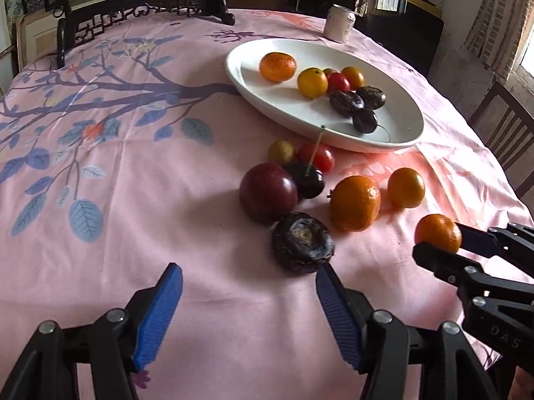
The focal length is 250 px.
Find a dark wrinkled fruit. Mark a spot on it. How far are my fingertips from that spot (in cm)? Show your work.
Where the fingertips would meet: at (247, 267), depth ≈ 13.1 cm
Dark wrinkled fruit: at (301, 241), depth ≈ 15.0 cm
Forward = object depth - fingertip depth = 15.0 - 13.1 = 1.9 cm
Right of the fingertips ≈ 3.3 cm
Down from the fingertips ≈ -1.0 cm
Distance = √(forward² + right² + down²) = √(1.9² + 3.3² + (-1.0)²) = 3.9 cm
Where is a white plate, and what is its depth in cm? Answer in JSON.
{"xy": [404, 123], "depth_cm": 26.5}
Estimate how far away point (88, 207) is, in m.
0.164
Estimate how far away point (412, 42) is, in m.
1.028
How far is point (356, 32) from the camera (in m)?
0.570
